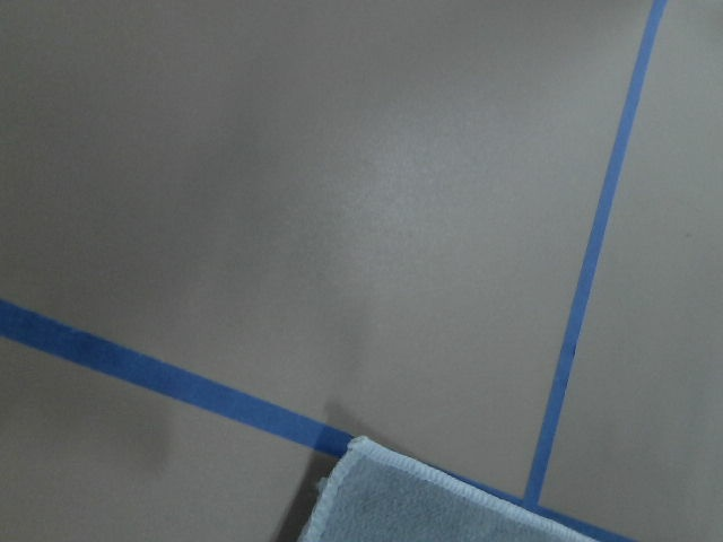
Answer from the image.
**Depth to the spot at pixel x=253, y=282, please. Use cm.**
19.6cm

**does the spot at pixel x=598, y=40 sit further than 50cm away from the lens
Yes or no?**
No

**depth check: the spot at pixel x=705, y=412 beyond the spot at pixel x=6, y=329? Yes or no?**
Yes

